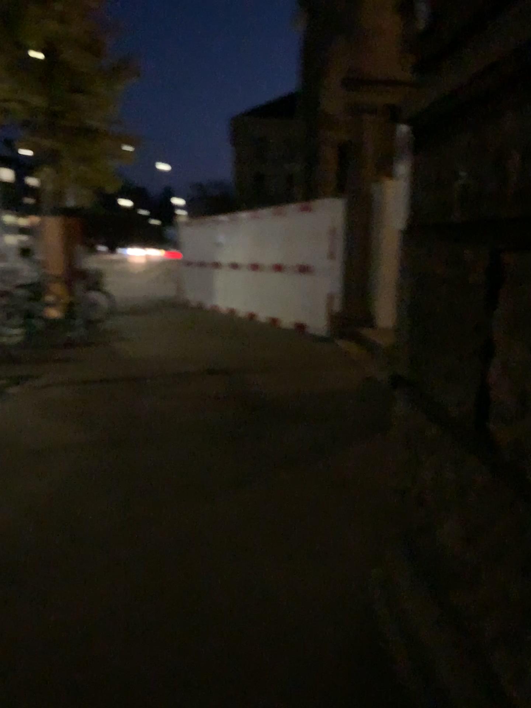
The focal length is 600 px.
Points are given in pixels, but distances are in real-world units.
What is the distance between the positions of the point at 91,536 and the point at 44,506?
494mm

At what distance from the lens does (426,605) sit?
71.9 inches

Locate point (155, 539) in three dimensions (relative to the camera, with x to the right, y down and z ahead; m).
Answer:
(-0.52, 0.92, 2.84)

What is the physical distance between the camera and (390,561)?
2256mm

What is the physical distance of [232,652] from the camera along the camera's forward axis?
2.04 m

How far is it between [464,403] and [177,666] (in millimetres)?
1291

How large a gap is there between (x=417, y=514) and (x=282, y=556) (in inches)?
36.9

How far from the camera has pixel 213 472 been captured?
12.1ft

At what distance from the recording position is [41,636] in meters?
2.14

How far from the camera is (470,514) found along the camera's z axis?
59.1 inches

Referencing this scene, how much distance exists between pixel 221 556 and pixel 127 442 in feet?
5.87

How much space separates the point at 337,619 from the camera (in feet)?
7.27

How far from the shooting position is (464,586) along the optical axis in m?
1.53

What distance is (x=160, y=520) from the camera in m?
3.05

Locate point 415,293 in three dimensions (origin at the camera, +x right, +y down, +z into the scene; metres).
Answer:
(0.49, -0.17, 1.94)

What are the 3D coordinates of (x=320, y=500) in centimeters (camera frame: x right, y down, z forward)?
(31, 85, 327)

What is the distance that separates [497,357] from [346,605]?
1.37 metres
